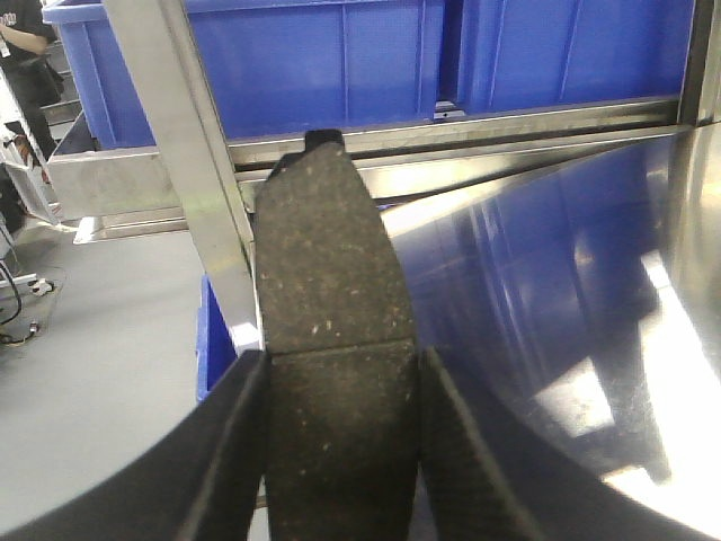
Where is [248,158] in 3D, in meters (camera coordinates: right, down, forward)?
(-0.114, -0.100, 0.637)

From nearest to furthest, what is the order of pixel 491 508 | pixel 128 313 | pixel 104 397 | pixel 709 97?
pixel 491 508
pixel 709 97
pixel 104 397
pixel 128 313

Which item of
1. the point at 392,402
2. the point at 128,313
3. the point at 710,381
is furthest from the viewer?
the point at 128,313

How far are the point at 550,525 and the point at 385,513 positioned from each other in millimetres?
64

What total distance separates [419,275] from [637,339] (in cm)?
18.5

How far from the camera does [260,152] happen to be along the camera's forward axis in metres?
0.637

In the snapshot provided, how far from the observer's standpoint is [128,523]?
62 mm

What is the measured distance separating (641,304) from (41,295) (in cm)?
221.1

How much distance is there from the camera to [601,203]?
567mm

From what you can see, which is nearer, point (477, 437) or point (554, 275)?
point (477, 437)

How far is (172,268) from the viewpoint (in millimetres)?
2192

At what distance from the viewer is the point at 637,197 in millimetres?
564

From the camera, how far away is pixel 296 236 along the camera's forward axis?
0.119 metres

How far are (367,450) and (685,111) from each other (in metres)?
0.739

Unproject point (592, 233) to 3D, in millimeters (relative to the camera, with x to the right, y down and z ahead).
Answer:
(228, -11, 521)

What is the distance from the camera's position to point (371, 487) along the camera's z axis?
116mm

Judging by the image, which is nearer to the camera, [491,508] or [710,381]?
[491,508]

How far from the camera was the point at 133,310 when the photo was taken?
1.988 m

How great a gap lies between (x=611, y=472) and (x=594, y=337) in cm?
11.3

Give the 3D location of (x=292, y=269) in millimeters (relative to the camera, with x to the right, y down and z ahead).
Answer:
(-12, 5, 117)

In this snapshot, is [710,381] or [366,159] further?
[366,159]

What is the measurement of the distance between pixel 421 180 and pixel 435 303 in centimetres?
21.6

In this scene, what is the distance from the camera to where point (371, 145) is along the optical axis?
2.162 ft
